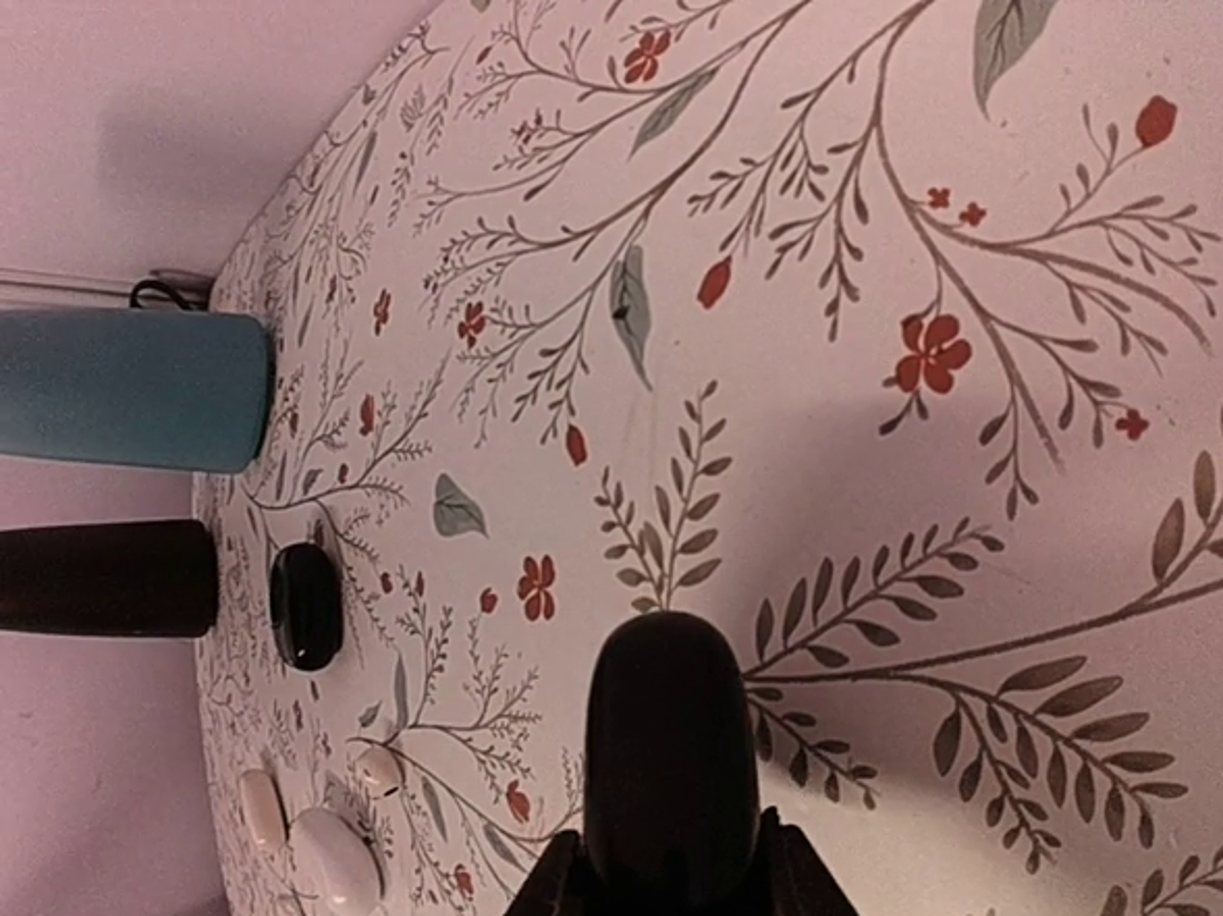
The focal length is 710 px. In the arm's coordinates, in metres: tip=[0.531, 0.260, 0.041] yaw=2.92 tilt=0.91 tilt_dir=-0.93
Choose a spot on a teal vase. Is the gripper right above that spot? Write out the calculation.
Teal vase: at (104, 385)
Where the gripper would land: (676, 857)
Error right in the picture ≈ -0.337 m
Error up in the picture ≈ 0.134 m
Picture right, in the arm's axes = (cos(yaw), sin(yaw)) = (cos(2.92), sin(2.92)) = (-0.976, 0.220)
Picture up, in the arm's axes = (-sin(yaw), cos(yaw)) = (-0.220, -0.976)
Move = error right × picture right + error up × picture up = -0.337 × (-0.976, 0.220) + 0.134 × (-0.220, -0.976) = (0.299, -0.205) m
Target = tip + move = (0.531, 0.260) + (0.299, -0.205) = (0.830, 0.055) m
Distance to move = √(0.299² + (-0.205)²) = 0.363 m
Lined up (within 0.02 m)? 0.363 ≥ 0.02, so no
